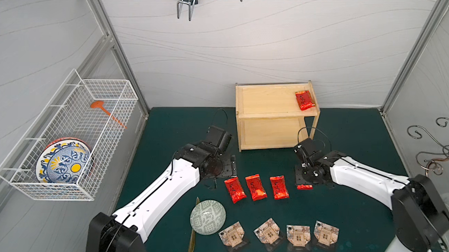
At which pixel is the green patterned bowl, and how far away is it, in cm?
(207, 217), 88.3 cm
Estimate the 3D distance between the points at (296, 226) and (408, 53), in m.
0.84
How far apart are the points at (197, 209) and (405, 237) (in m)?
0.62
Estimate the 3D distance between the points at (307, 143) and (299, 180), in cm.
15.2
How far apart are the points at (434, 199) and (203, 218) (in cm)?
68.0
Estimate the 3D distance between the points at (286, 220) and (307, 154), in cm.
29.9
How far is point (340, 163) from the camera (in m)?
0.64
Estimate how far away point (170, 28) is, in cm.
94.9
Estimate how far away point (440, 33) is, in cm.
91.5
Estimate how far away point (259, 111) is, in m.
0.94
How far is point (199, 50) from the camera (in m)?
1.03
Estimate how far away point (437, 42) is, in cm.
92.9
